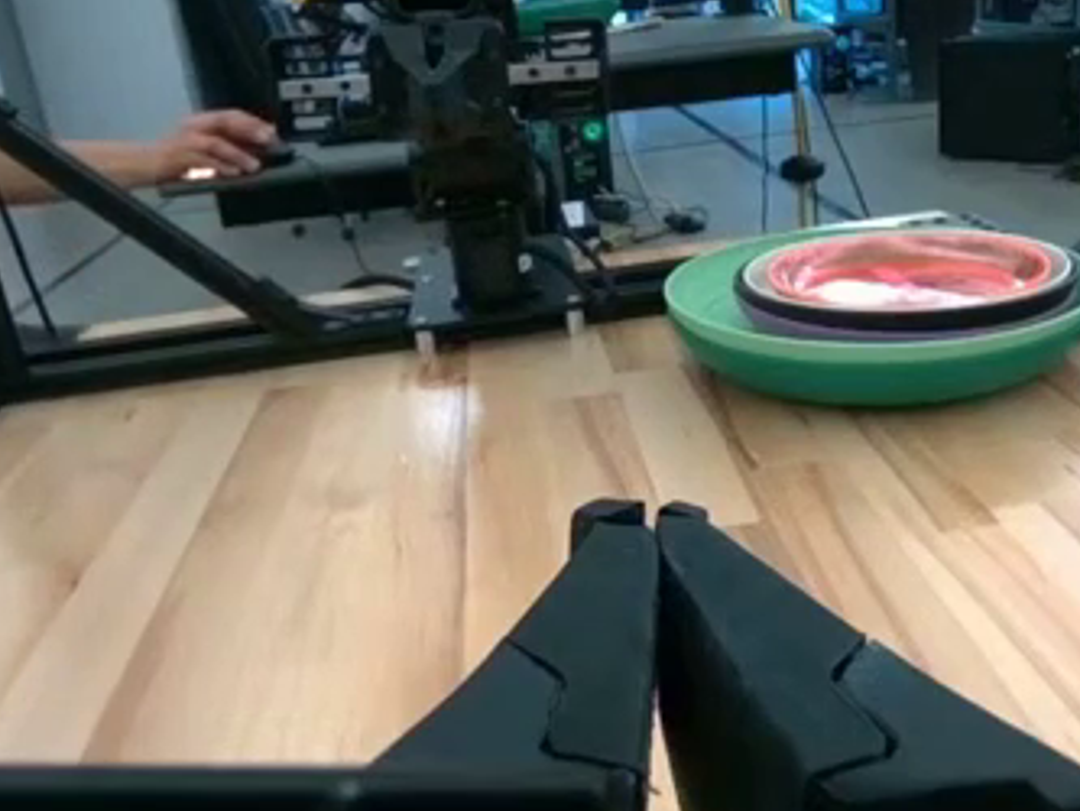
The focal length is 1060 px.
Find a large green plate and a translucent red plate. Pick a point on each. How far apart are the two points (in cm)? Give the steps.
Large green plate: pixel (799, 371), depth ≈ 54.2 cm
Translucent red plate: pixel (900, 280), depth ≈ 61.2 cm
Difference in the image plane ≈ 9.1 cm
Depth difference = 61.2 - 54.2 = 7.0 cm
Straight-line distance = √(difference in the image plane² + depth difference²) = √(9.1² + 7.0²) = 11.5 cm
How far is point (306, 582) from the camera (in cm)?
47.0
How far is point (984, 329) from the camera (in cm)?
53.1
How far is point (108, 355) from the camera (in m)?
0.770
